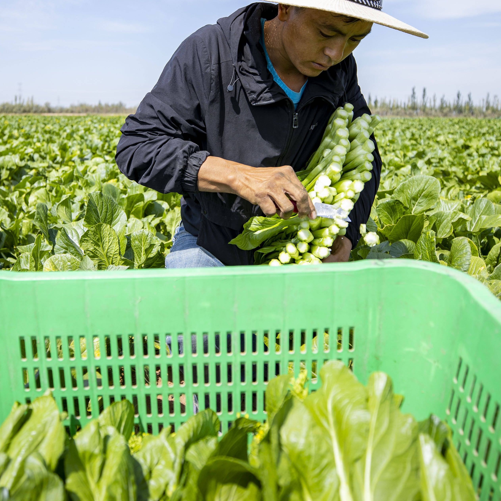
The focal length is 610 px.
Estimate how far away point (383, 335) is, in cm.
86.8
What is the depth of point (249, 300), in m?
0.835
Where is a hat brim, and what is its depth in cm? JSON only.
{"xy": [323, 4], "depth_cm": 103.9}
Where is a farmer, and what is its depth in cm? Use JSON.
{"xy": [260, 102], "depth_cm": 123.1}
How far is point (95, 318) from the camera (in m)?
0.823
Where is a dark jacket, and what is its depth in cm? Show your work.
Location: (232, 126)
Edge pixels: (131, 179), (354, 60)
Size in the image = sqrt((354 - 131)^2 + (179 - 60)^2) = 253 px
Physical size ≈ 51.7 cm
Distance = focal length * physical size / size in the image = 610 * 51.7 / 253 = 124.7 cm
